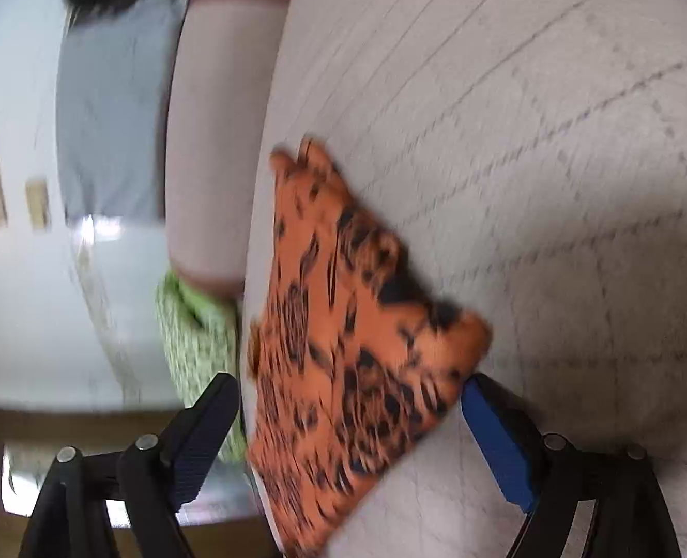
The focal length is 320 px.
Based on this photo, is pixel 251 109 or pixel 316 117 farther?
pixel 251 109

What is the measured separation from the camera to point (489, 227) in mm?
102

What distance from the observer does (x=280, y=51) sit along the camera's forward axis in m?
0.440

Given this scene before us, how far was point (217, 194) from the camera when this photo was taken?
0.606 metres

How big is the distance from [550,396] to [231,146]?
621mm

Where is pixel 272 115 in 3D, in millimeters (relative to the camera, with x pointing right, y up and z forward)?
(-117, 268, 467)

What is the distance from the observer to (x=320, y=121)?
25.6 cm

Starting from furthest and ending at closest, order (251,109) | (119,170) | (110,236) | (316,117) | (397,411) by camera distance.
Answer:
(110,236)
(119,170)
(251,109)
(316,117)
(397,411)

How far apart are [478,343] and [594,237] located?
0.054 m

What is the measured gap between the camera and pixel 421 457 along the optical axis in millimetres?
139

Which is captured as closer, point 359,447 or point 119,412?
point 359,447

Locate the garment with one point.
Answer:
(352, 345)

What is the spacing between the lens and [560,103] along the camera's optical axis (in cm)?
6.7

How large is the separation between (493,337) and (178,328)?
0.799 m

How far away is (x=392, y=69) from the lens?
149 millimetres

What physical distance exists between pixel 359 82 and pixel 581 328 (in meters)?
0.193

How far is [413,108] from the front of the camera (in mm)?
136

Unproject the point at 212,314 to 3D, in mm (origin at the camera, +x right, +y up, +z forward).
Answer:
(-317, -85, 727)
